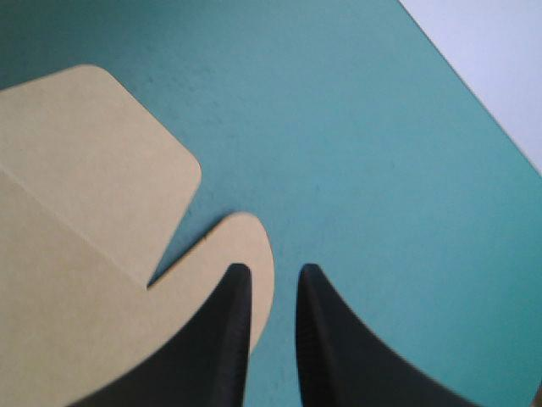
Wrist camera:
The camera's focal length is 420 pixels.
From where this photo was taken, how far away is pixel 469,233? Measure in inches. Reply in plain English.
17.7 in, roughly.
Please determine whether pixel 439,164 is closer to the camera than pixel 181,236.
no
From the camera, how far is pixel 155,210? Measure in inches. Reply in plain English.
Maybe 12.2 in.
Estimate the distance between the camera and pixel 389,50. Measure in inches. Reply in plain English.
Around 16.8 in.
Tell me: pixel 493,95 or pixel 246,51, which is nearer the camera? Reply in plain English.
Pixel 246,51, it seems.
How far apart are pixel 389,50 and pixel 439,164 in real space, point to point? Measure in inches. Reply in plain English.
approx 5.0 in
